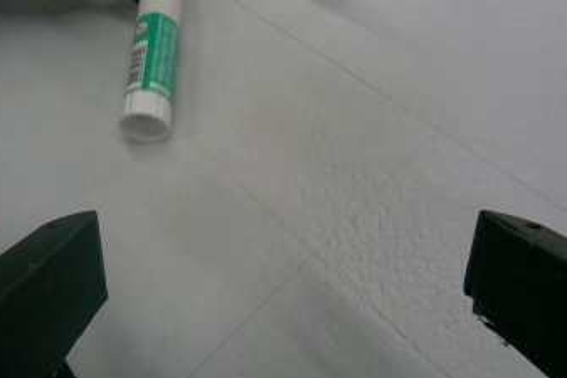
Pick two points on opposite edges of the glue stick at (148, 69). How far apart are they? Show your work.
True size ≈ 2.2 cm
Opposite edges: (130, 68), (173, 72)
Size in the image = √((173 − 130)² + (72 − 68)²) = 43 px
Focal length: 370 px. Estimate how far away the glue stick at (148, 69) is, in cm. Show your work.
Distance = focal length × true size / size in the image = 370 × 2.2 / 43 = 18.9 cm
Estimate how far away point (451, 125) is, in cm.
18.6
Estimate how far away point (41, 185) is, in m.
0.19
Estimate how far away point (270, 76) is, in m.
0.21
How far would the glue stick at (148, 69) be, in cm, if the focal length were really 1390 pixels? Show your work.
Distance = focal length × true size / size in the image = 1390 × 2.2 / 43 = 71.1 cm
